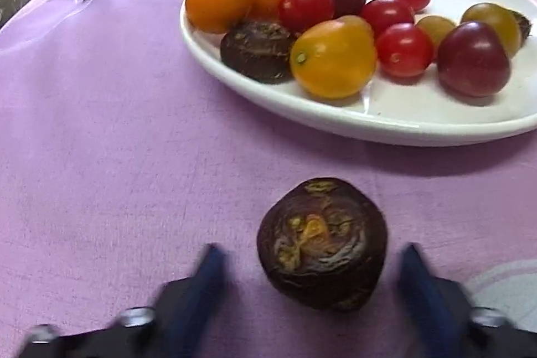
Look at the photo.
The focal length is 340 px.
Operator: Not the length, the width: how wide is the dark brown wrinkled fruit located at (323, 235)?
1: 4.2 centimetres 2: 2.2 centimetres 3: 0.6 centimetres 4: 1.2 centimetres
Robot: 1: 4.2 centimetres
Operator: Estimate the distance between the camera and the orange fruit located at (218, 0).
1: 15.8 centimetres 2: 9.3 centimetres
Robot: 1: 15.8 centimetres
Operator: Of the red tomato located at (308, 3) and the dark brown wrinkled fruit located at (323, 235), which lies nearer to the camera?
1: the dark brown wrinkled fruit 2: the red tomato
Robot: 1: the dark brown wrinkled fruit
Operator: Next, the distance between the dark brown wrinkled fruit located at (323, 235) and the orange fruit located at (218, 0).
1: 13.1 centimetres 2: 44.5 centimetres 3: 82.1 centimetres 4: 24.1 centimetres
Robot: 1: 13.1 centimetres
